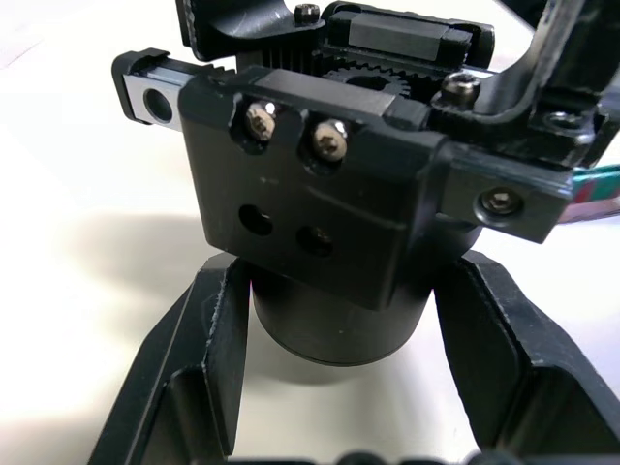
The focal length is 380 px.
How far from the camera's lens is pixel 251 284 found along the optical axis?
0.093 meters

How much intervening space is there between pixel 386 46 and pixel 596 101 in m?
0.040

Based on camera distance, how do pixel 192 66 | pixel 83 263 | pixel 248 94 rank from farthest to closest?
pixel 83 263 > pixel 192 66 > pixel 248 94

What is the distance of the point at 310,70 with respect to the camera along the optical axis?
3.21 inches

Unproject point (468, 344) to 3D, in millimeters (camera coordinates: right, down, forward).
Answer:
(30, 21, 72)

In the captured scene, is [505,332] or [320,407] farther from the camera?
[320,407]

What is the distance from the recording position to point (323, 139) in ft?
0.172

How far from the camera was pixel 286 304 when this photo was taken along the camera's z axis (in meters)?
0.084

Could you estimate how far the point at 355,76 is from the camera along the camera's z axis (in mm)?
73

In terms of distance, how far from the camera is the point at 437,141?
0.159 ft

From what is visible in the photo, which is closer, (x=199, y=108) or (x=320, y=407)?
(x=199, y=108)

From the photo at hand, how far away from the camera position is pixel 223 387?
6.4 cm

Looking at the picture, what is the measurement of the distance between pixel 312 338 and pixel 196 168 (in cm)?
4.6

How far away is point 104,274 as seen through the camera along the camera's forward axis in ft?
0.367

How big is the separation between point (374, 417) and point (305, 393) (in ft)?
0.058

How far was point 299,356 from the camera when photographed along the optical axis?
0.327 feet

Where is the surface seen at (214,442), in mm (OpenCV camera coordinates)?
(-16, 36, 65)

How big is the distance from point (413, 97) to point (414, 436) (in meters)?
0.077

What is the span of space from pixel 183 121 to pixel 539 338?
0.214 ft

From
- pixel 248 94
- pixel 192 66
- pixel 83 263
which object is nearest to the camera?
pixel 248 94

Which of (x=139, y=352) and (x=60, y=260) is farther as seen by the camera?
(x=60, y=260)

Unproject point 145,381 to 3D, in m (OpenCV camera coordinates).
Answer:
(-0.024, 0.022, 0.056)
